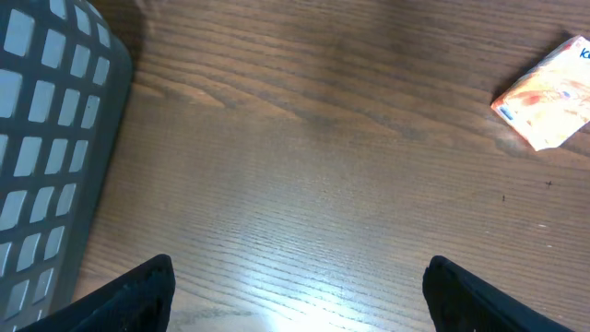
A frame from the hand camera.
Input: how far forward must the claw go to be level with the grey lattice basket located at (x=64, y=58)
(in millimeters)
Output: 139
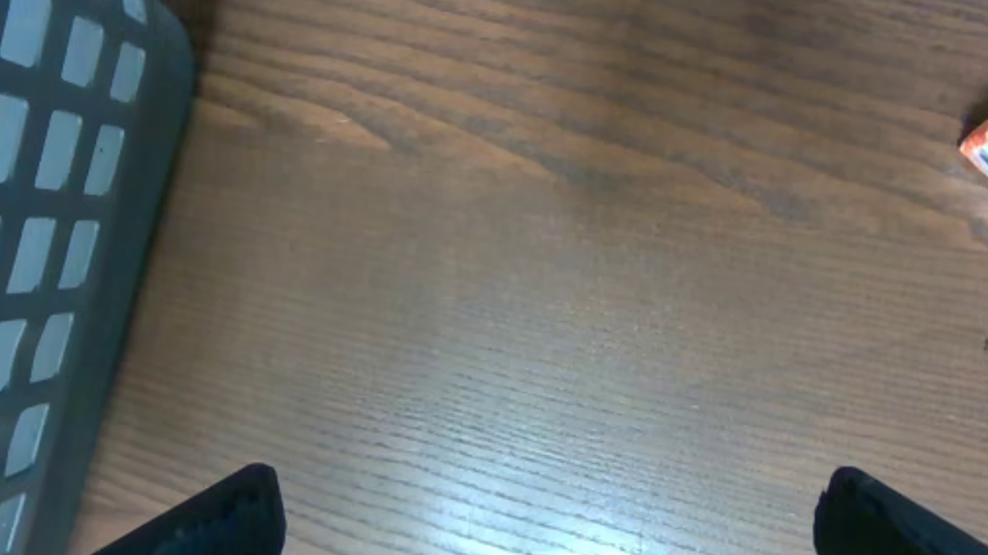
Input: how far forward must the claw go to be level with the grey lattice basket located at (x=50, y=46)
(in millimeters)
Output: 139
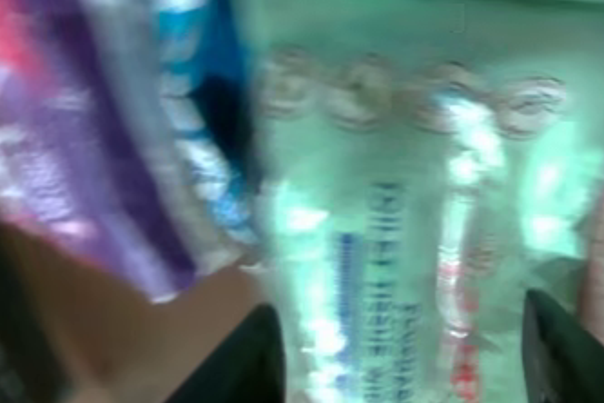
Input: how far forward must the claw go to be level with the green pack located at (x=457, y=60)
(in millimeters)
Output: 21
